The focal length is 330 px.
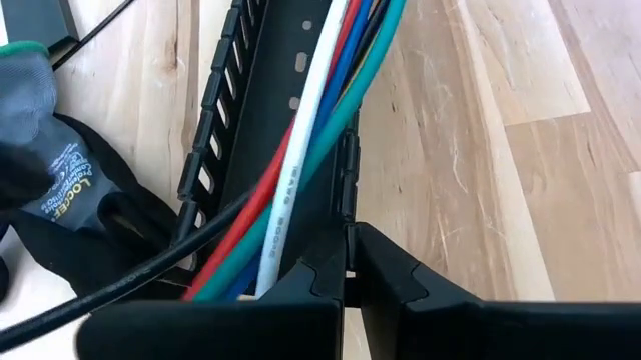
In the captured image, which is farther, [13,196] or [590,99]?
[13,196]

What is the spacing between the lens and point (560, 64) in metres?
0.177

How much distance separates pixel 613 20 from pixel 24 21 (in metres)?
0.417

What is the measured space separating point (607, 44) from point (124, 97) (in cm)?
30.1

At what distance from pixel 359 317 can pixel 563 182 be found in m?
0.122

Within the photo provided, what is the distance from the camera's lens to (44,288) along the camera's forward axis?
0.196 metres

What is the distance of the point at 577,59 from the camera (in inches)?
6.94

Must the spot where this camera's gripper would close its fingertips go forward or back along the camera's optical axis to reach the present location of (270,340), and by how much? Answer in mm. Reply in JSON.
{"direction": "back", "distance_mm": 74}

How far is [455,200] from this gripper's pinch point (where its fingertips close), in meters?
0.083

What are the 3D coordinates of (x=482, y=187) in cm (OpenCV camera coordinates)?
(8.2, 0.2, 16.6)

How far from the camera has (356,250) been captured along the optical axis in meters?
0.093

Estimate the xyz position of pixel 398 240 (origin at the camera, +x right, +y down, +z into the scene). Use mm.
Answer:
(39, 29, 167)

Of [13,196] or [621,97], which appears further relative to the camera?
[13,196]

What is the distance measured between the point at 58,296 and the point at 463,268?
232 mm

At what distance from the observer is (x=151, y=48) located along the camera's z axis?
23.7 centimetres

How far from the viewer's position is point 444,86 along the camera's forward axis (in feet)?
0.611

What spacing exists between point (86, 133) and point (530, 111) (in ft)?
0.890

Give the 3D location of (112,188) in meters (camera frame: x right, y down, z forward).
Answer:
(-0.127, 0.003, 0.194)

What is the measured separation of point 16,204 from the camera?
19.2 centimetres

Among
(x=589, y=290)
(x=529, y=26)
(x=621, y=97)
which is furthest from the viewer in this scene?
(x=529, y=26)

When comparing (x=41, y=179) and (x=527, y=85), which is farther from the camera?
(x=41, y=179)

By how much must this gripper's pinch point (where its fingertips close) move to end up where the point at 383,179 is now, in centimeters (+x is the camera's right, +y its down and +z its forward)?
(2.3, -2.1, 6.8)

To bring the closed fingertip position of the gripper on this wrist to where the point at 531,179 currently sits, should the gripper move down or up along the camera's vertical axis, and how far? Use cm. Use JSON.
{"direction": "up", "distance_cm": 2.1}

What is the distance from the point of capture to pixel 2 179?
0.187 meters

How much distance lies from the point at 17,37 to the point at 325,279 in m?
0.342

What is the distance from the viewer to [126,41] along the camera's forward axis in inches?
9.59

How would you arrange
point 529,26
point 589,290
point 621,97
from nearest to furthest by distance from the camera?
point 589,290 → point 621,97 → point 529,26
